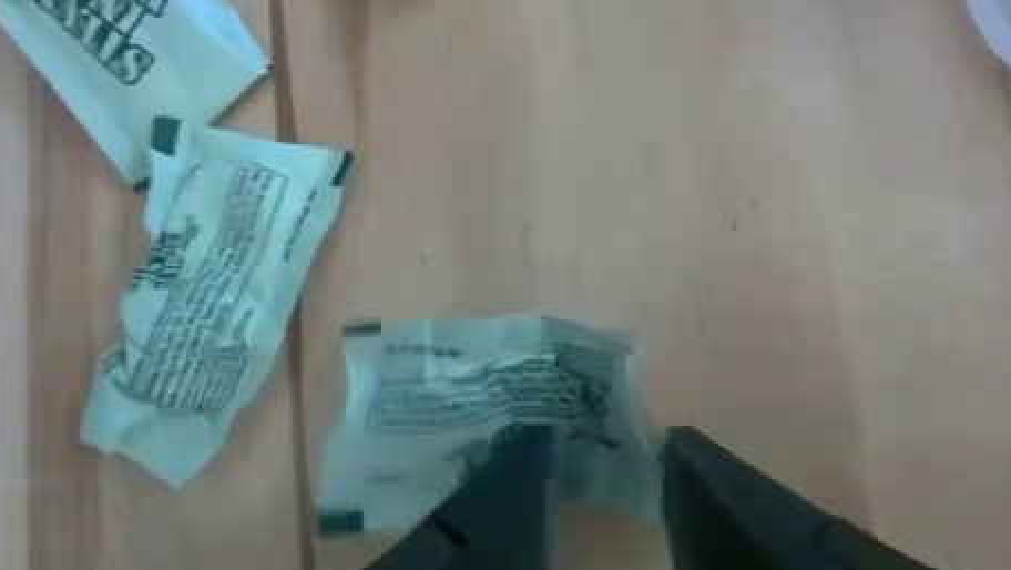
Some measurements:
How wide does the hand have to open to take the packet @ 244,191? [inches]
About 0.9 inches across.
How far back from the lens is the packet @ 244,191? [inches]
Roughly 4.5 inches from the viewpoint.
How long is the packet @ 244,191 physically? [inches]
That's around 2.2 inches.
